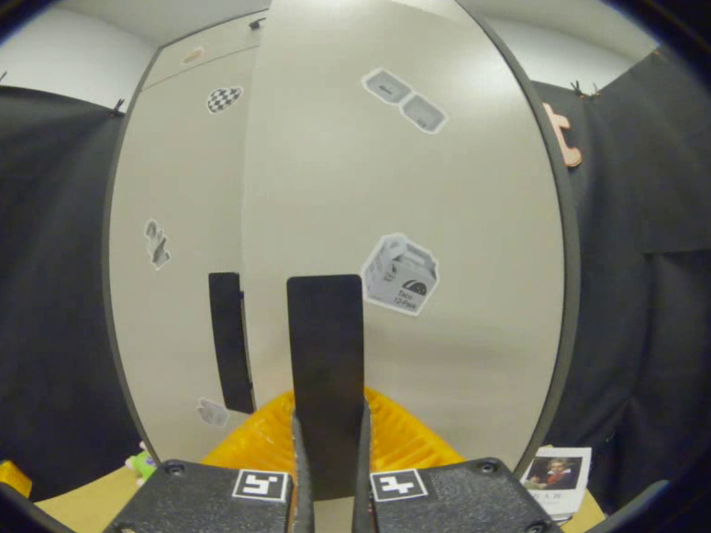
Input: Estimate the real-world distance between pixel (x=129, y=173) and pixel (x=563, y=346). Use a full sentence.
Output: Pixel (x=563, y=346) lies at a distance from pixel (x=129, y=173) of about 530 mm.
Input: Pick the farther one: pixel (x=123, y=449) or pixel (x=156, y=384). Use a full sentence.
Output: Between pixel (x=123, y=449) and pixel (x=156, y=384), the one lying at greater depth is pixel (x=123, y=449).
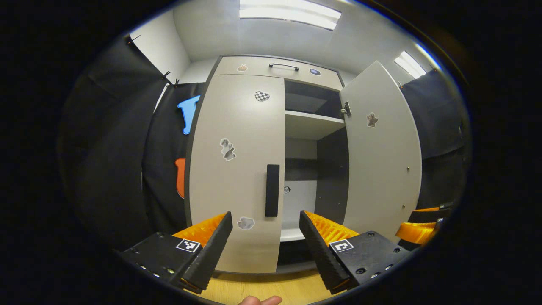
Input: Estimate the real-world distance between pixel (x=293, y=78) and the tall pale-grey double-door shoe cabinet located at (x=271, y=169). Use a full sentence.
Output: The tall pale-grey double-door shoe cabinet located at (x=271, y=169) lies at a distance from pixel (x=293, y=78) of about 358 mm.
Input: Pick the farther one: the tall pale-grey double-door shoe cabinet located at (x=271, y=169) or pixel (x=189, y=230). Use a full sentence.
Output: Between the tall pale-grey double-door shoe cabinet located at (x=271, y=169) and pixel (x=189, y=230), the one lying at greater depth is the tall pale-grey double-door shoe cabinet located at (x=271, y=169).
